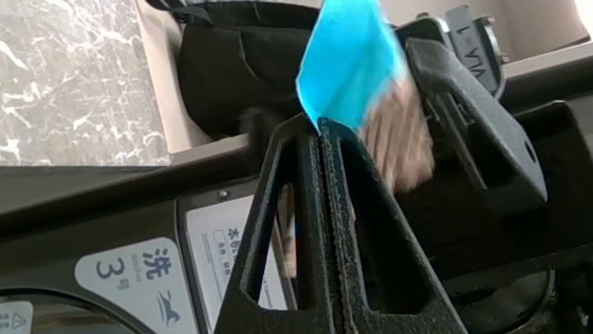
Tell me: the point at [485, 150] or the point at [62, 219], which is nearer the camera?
The nearer one is the point at [485, 150].

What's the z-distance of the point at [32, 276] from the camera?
Around 78.0 centimeters.

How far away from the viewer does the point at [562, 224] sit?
Looks like 17.8 centimeters.

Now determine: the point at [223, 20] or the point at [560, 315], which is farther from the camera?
The point at [223, 20].

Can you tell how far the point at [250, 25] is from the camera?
Roughly 88.6 centimeters from the viewpoint.

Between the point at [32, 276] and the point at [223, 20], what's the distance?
About 46.6 centimeters apart.

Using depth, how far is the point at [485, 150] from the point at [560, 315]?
Approximately 12.4 centimeters.

